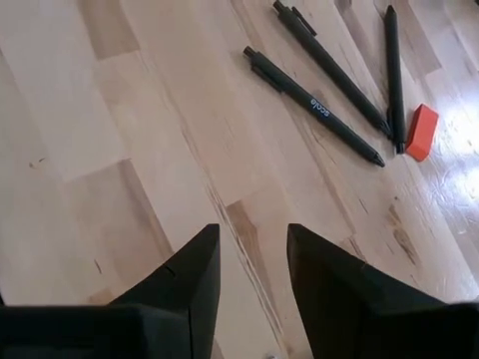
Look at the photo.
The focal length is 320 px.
Would turning the camera right swing it toward or away from the eraser? toward
Right or left: which direction should I push the eraser to close its gap with the photo's centre line? left
